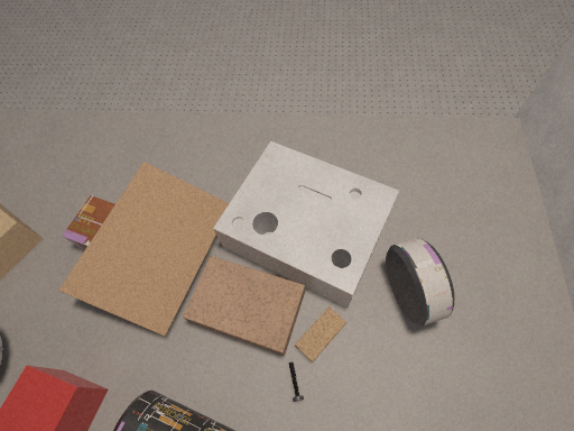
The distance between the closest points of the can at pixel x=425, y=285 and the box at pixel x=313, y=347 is 62 millimetres.
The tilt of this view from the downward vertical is 27 degrees.
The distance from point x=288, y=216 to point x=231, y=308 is 117 millimetres.
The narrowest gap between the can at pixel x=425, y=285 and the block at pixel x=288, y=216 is 14 millimetres.
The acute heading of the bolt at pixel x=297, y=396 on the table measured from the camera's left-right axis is 78 degrees.
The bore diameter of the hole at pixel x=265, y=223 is 29 millimetres.
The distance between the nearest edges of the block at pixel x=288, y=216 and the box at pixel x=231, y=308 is 5 millimetres.
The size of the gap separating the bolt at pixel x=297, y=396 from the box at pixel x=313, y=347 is 13 millimetres.
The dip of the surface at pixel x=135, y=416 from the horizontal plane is 23 degrees.
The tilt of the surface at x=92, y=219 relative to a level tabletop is 0 degrees.
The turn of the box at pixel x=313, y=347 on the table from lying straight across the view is 46 degrees.
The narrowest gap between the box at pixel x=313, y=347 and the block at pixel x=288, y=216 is 10 millimetres.
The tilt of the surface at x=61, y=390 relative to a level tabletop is 0 degrees.
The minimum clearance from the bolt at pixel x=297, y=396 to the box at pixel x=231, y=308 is 8 millimetres.
